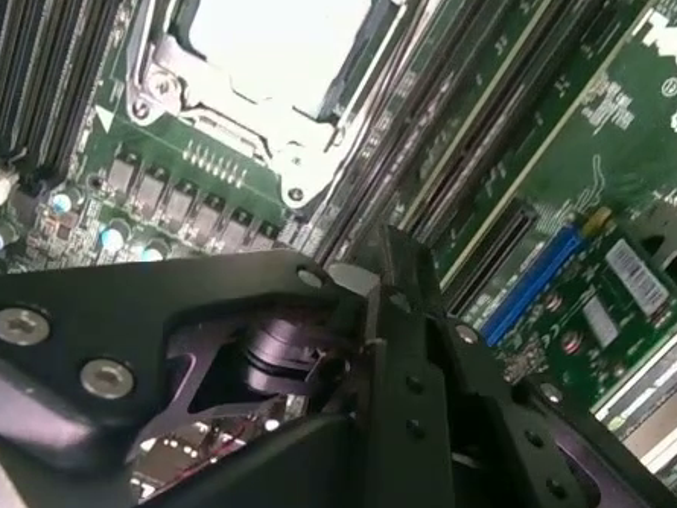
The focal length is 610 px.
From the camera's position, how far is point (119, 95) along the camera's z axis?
19.6cm

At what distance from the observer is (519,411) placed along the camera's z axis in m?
0.102

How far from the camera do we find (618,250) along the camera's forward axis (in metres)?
0.171

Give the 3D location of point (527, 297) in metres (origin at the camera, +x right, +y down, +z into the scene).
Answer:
(0.065, 0.015, 0.204)

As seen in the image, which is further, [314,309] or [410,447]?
[314,309]

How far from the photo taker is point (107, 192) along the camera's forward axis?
0.211 metres

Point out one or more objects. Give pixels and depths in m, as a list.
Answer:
- silver-topped processor (273,19): 0.176 m

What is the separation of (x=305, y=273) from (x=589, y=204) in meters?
0.119

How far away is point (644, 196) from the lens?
0.196 m

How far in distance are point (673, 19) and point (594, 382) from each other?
0.349ft

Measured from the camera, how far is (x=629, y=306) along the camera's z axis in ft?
0.507

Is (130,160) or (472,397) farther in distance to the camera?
(130,160)

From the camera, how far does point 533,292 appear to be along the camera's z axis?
20.3 centimetres

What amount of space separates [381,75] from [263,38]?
3.6 centimetres

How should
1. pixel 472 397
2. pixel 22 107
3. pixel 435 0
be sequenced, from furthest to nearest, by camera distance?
1. pixel 22 107
2. pixel 435 0
3. pixel 472 397

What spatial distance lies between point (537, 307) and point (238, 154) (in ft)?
0.363

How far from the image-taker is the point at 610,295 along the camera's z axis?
0.537 ft

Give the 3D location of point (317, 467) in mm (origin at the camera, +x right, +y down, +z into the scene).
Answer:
(-3, 28, 78)
